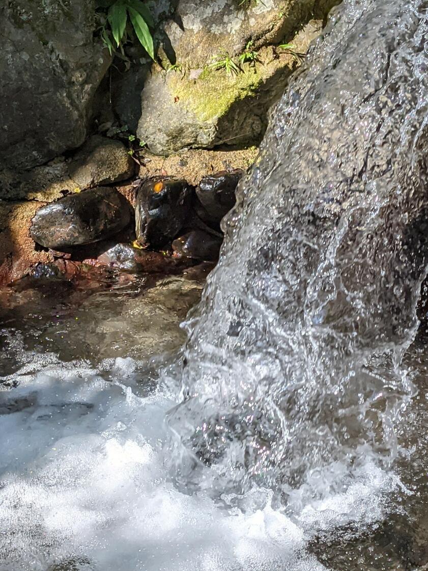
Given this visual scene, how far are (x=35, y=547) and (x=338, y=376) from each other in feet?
5.96

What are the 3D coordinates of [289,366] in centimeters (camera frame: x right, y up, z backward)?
(41, -44, -509)

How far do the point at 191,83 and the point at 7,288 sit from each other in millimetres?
2069

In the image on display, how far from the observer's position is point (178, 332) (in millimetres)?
6030

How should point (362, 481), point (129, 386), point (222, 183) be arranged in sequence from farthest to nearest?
point (222, 183), point (129, 386), point (362, 481)

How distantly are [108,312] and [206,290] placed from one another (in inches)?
35.6

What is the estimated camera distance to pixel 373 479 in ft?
14.7

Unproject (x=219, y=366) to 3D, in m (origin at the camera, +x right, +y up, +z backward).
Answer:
(0.03, -0.45, -5.23)

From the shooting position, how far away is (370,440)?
4.76m

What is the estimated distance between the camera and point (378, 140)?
5.05 m

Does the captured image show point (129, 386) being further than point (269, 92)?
No

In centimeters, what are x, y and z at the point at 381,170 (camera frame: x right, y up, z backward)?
(89, 61, -510)

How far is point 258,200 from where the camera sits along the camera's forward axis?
5.60 metres

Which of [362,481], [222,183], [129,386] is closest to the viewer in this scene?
[362,481]

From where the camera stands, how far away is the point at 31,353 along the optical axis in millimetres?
5997

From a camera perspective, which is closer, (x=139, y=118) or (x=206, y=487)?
(x=206, y=487)

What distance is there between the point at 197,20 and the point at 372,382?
3.56 meters

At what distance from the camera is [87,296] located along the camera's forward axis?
6651 mm

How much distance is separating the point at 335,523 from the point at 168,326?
224 cm

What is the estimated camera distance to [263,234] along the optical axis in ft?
17.7

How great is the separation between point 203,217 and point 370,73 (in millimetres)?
2303

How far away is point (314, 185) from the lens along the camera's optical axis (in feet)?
17.2

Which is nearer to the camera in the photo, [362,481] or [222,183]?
[362,481]
